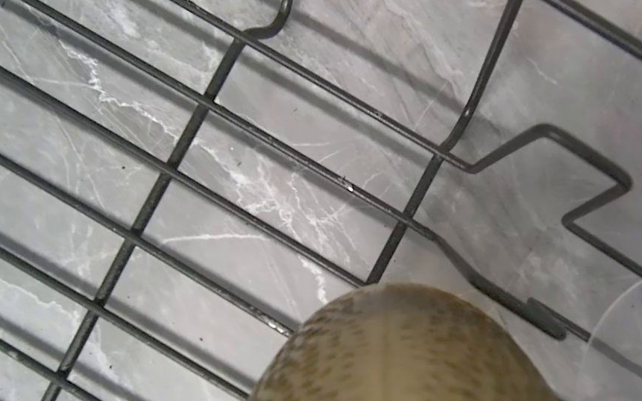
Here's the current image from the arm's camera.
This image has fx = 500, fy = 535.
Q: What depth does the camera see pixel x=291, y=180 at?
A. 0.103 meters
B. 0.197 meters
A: B.
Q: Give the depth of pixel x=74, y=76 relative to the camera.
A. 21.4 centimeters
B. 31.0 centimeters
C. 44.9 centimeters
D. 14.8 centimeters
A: A.
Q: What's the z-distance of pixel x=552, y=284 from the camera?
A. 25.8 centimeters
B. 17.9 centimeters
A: B.
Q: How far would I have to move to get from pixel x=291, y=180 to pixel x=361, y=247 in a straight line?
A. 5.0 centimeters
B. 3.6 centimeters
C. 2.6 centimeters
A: B.
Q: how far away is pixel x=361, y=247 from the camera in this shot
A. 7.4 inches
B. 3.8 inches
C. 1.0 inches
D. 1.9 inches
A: A.
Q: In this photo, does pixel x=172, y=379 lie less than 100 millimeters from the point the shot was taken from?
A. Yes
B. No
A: B.
